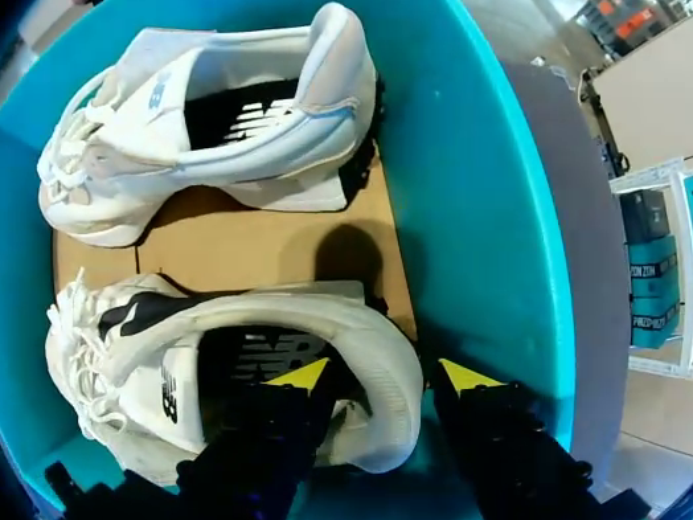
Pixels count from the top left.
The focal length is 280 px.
Say the depth of the spot at (x=450, y=25).
Answer:
Around 7.4 cm.
Of the box wall near (x=474, y=173) and the spot at (x=417, y=111), which has the smaller depth?
Answer:
I'd say the box wall near (x=474, y=173).
how about the spot at (x=302, y=254), is it farther than 8.1 cm from the camera
Answer:
yes
what depth is the spot at (x=173, y=256) at
Answer:
It's roughly 18.2 cm from the lens.
How far does the spot at (x=169, y=109) lie from the point of view of this shot?
Answer:
It's roughly 8.8 cm from the lens.
Can you tell how far the spot at (x=618, y=233) is from the camera?
Answer:
Approximately 23.0 cm.
Depth to the spot at (x=548, y=245), please.
Answer:
About 6.4 cm.
Based on this photo, what's the distance between the box wall near (x=474, y=173) and the spot at (x=173, y=256)?
Answer:
roughly 20.2 cm
